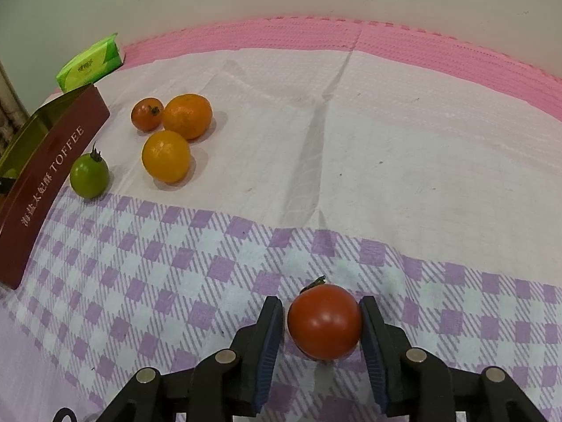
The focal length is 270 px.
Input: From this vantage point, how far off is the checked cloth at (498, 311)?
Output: Around 12.2 cm
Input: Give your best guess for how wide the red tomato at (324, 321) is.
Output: Around 3.1 cm
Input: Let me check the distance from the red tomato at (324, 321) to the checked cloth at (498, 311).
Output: Around 10.0 cm
